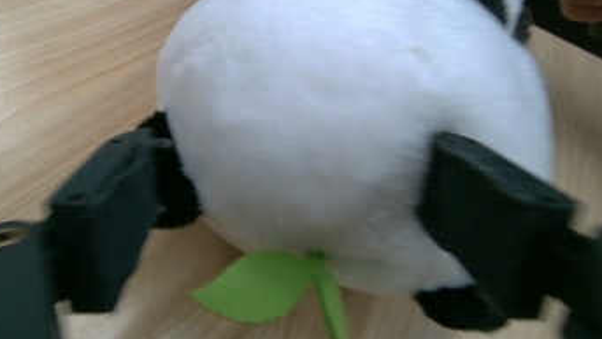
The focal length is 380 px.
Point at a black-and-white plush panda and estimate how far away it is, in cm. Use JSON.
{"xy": [346, 53], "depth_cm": 8.4}
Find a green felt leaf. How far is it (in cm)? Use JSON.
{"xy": [257, 292], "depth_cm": 10.2}
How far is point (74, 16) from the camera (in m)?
0.242
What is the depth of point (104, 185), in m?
0.069
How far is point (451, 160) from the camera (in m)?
0.075
